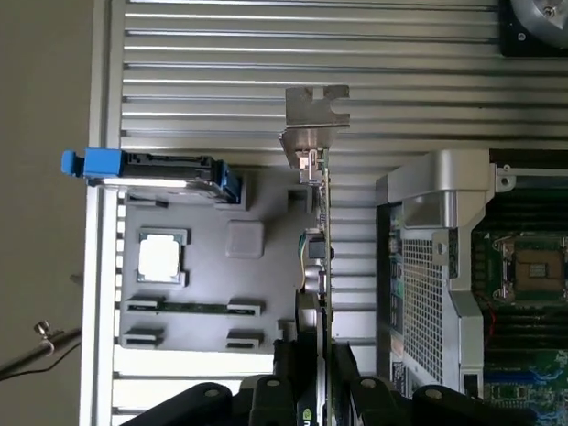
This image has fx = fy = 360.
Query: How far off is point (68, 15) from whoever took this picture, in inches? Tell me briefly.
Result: The depth of point (68, 15) is 51.5 in.
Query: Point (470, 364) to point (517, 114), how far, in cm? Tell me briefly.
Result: Straight-line distance, point (470, 364) to point (517, 114): 32.9 cm.
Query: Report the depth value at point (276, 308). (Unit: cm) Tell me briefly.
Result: The depth of point (276, 308) is 41.0 cm.
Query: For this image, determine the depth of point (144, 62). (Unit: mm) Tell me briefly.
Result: Point (144, 62) is at a depth of 429 mm.
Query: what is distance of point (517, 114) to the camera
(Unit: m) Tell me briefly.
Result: Relative to the camera, point (517, 114) sits at a depth of 0.434 m.
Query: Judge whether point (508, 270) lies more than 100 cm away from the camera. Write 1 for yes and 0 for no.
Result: 0
